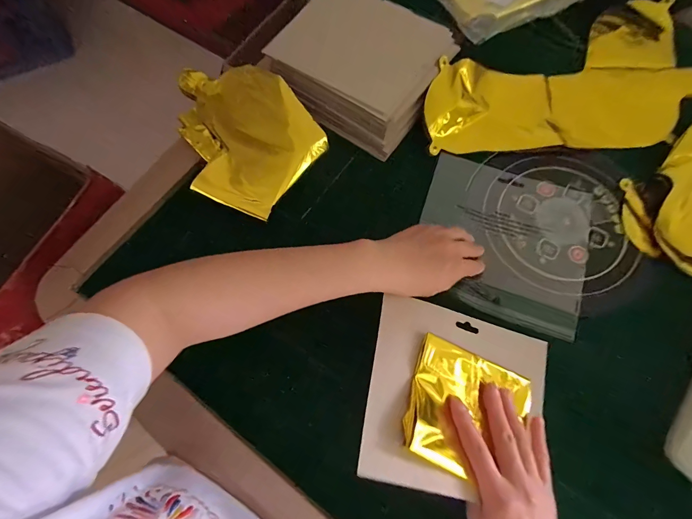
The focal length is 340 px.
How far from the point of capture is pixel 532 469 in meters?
0.301

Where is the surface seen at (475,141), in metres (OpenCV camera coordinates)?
(0.176, -0.160, 0.461)

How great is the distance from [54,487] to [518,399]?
0.373 m

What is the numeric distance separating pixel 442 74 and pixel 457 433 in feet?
1.387

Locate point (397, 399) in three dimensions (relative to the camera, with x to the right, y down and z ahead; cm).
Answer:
(4.6, 12.5, 30.2)

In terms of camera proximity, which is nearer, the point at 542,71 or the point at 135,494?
the point at 135,494

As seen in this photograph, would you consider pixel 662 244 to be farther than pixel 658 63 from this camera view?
No

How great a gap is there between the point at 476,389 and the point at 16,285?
55.9cm

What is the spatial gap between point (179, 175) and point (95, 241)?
0.428ft

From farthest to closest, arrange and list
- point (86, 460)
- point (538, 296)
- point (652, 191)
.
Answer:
1. point (652, 191)
2. point (538, 296)
3. point (86, 460)

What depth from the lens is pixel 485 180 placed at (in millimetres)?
449

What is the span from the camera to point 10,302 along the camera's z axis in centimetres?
43.3

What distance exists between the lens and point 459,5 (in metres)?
0.540

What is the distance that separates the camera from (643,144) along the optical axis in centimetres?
45.3

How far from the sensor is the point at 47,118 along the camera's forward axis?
47.5 centimetres

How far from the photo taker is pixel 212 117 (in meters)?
0.439

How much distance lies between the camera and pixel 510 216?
0.432m

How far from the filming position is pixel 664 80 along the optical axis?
1.617 feet

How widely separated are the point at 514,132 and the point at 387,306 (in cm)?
31.5

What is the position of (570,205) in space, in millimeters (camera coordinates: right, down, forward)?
(287, -69, 433)

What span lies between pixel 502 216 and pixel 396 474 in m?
0.320

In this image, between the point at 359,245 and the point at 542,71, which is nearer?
the point at 359,245

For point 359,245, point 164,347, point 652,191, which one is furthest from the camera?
point 652,191
